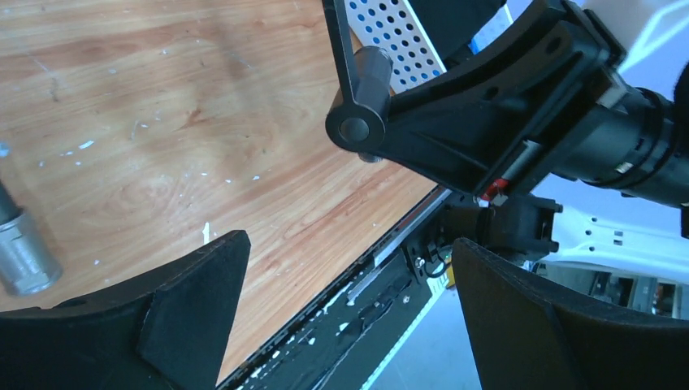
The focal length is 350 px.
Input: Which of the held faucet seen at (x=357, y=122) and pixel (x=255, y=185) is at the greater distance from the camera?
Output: Pixel (x=255, y=185)
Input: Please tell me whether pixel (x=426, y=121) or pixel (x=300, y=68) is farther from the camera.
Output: Pixel (x=300, y=68)
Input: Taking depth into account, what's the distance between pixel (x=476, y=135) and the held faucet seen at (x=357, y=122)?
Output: Around 0.074 m
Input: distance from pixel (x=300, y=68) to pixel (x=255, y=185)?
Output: Around 0.127 m
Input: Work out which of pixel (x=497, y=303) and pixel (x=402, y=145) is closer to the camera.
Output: Pixel (x=497, y=303)
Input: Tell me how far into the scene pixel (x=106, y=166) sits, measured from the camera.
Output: Around 0.238 m
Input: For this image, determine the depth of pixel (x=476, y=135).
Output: Around 0.197 m
